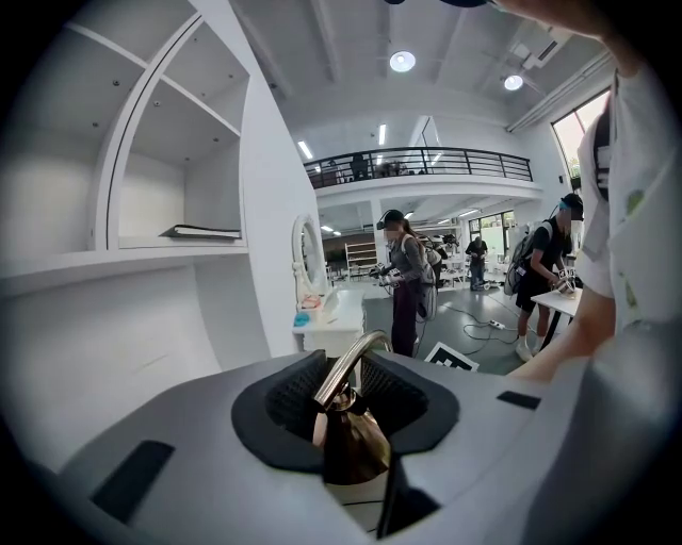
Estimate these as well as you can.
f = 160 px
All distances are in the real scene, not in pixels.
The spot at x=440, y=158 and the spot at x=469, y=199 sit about 1.45 m from each other.
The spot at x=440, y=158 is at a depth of 3.41 m.
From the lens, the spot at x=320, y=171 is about 3.70 m away.
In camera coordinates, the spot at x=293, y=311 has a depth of 1.10 m.
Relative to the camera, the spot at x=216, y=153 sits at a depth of 0.32 m.
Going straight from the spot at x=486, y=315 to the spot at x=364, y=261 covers 3.20 m.
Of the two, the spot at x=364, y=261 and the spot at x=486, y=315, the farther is the spot at x=364, y=261.
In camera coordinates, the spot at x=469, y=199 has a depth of 3.70 m.
